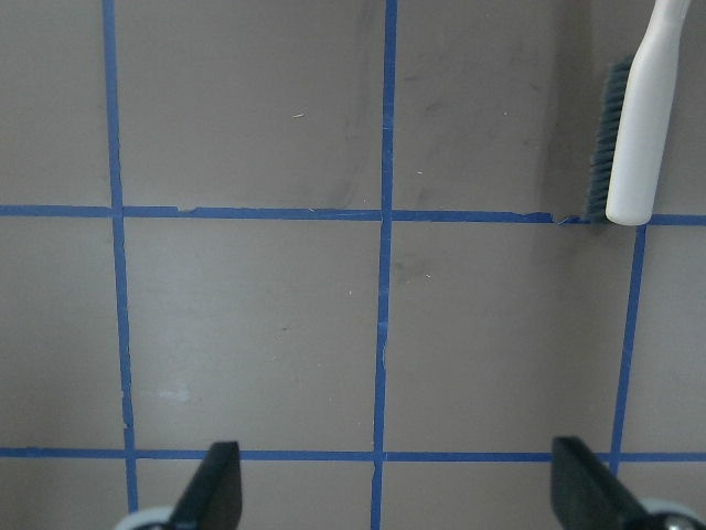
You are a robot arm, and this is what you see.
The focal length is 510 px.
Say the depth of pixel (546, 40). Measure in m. 0.446 metres.
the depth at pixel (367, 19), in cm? 44.1 centimetres.
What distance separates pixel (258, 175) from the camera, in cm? 46.2 centimetres.
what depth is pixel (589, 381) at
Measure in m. 0.501 metres.
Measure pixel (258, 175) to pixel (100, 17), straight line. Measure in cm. 18.8 centimetres.
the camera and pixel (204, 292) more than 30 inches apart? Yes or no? No.
